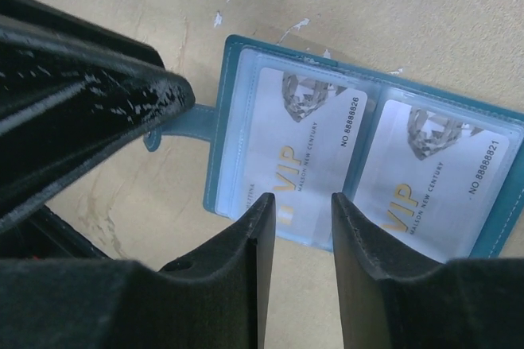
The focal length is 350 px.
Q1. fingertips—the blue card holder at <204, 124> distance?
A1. 7.9 centimetres.

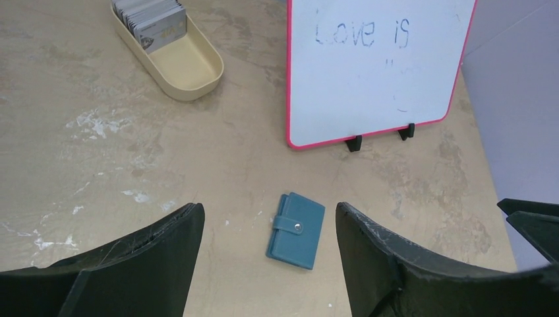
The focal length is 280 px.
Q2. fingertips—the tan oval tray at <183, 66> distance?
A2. 40.2 centimetres.

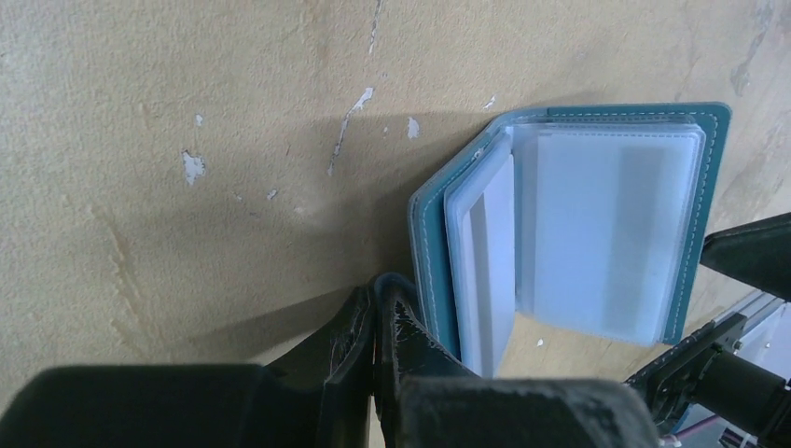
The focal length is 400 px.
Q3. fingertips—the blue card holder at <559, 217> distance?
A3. 7.6 centimetres.

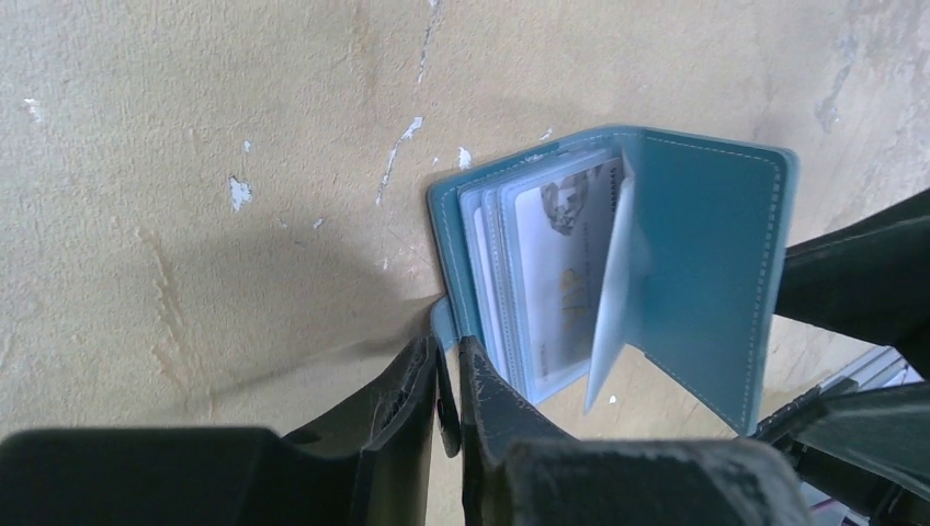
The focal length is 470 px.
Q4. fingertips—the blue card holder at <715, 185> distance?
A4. 9.8 centimetres.

